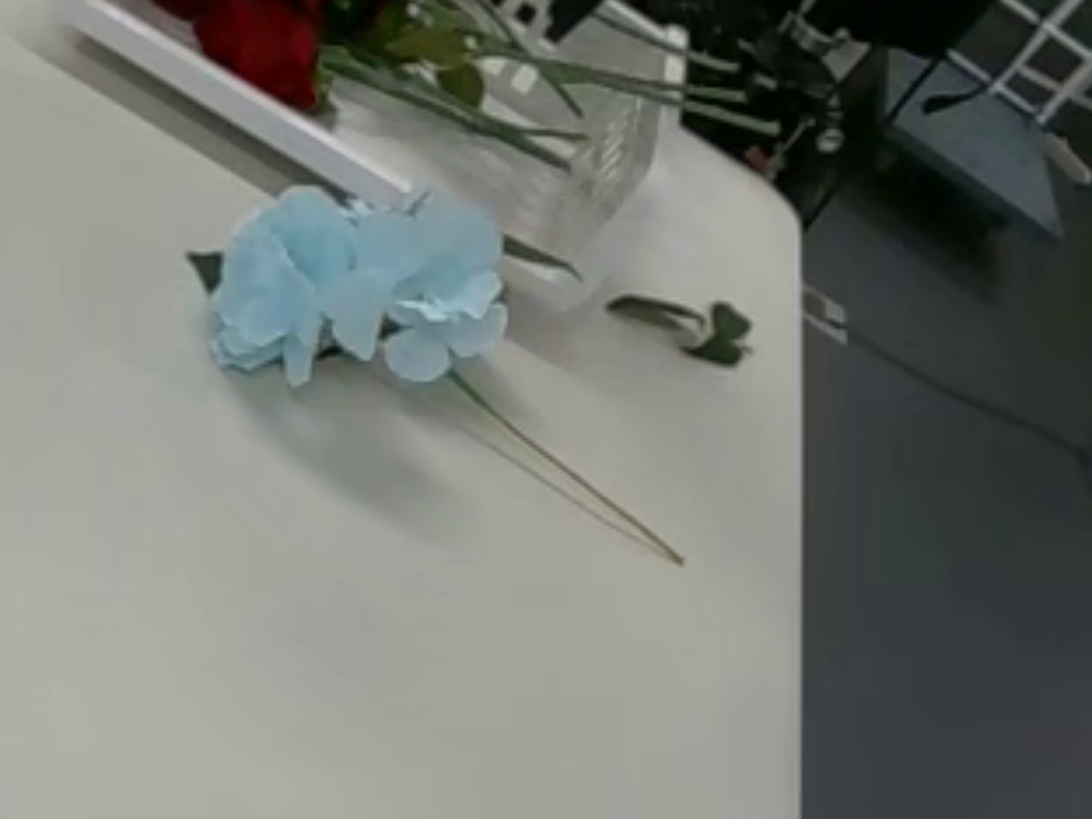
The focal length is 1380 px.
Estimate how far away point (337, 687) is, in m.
0.56
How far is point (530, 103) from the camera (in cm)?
102.3
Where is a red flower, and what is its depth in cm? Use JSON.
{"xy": [267, 43], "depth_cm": 80.3}
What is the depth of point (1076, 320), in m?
3.57
